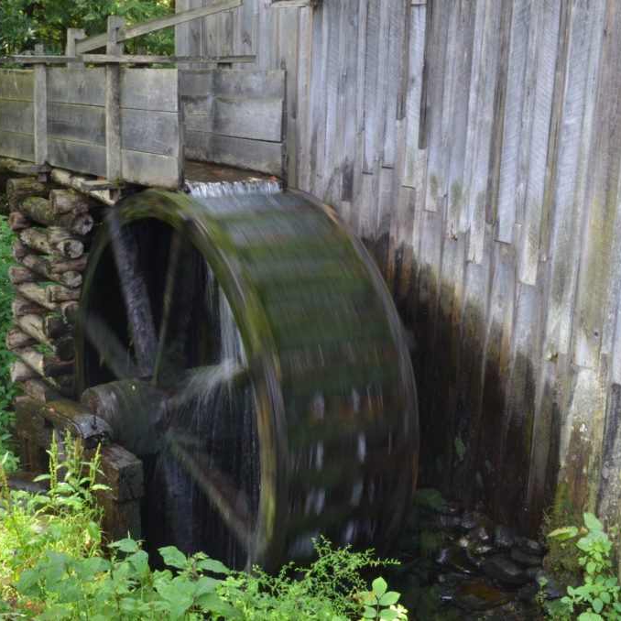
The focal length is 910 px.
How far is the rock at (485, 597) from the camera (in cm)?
448.4
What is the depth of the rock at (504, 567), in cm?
437.1
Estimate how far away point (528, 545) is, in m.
4.234
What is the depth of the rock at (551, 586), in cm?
412.5
